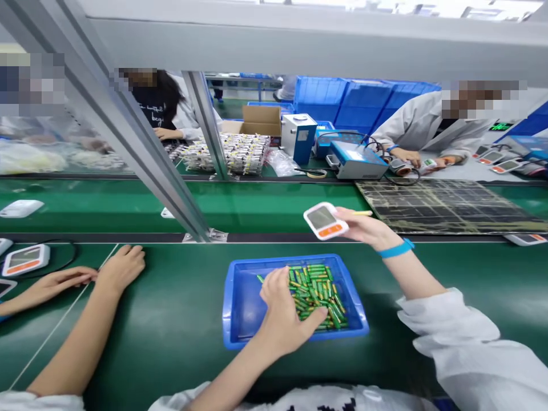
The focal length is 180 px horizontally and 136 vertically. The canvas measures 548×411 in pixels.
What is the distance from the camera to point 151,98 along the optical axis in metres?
0.839

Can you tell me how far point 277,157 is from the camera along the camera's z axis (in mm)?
811

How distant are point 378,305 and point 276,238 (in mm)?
333

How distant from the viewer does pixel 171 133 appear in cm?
88.2

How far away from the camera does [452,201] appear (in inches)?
25.54

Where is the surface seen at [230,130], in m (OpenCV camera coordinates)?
(-0.343, -0.792, 1.443)

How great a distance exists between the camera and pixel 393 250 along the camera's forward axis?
1.033ft

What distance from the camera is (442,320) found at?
0.264m

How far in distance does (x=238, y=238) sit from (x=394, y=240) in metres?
0.374

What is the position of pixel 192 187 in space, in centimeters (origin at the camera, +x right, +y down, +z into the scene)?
(-38.1, -11.0, 85.1)

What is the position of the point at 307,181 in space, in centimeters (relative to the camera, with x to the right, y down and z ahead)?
(14.2, -13.4, 75.1)

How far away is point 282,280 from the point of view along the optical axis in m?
0.285

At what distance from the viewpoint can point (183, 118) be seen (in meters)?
0.923

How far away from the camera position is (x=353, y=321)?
348mm

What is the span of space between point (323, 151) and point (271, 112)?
81.3 cm
